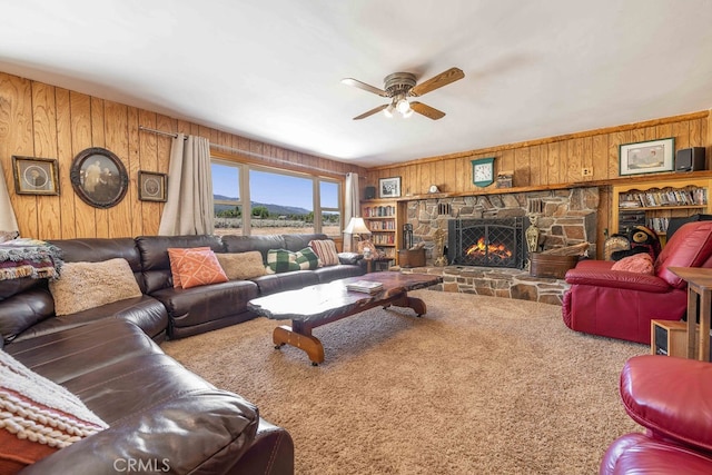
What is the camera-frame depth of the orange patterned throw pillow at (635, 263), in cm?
246.7
